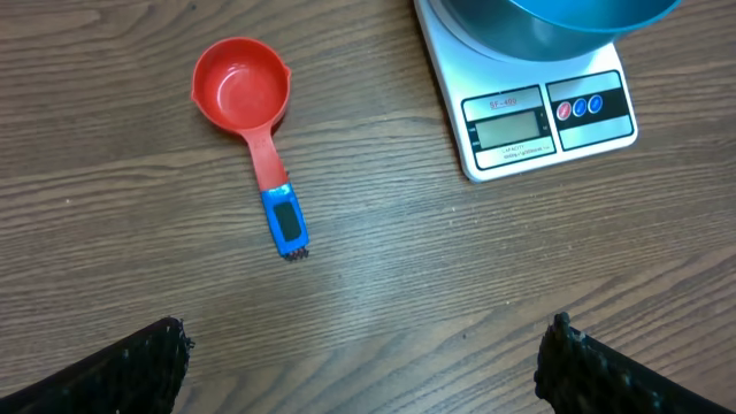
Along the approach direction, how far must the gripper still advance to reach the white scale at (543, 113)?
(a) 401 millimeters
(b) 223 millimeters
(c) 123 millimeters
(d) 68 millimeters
b
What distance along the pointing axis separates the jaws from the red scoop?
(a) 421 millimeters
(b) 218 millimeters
b
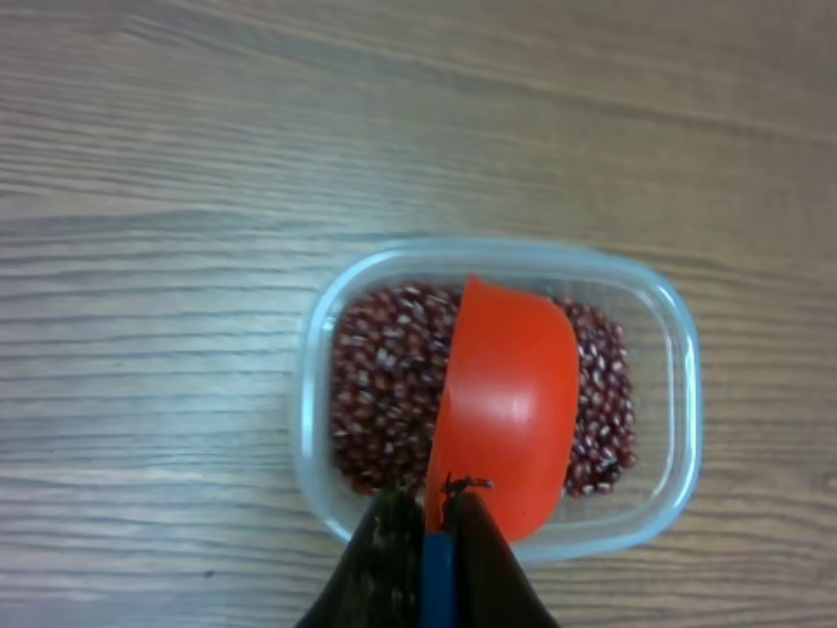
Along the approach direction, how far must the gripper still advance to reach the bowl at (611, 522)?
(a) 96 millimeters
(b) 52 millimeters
a
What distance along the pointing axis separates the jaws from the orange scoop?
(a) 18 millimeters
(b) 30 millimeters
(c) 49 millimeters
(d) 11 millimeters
b
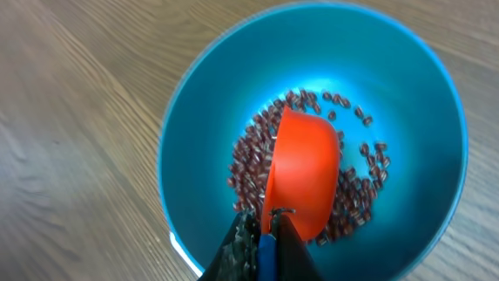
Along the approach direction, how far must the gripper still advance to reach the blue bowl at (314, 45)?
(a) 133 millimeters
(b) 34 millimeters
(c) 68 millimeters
a
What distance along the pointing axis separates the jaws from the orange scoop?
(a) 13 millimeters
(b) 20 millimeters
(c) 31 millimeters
c
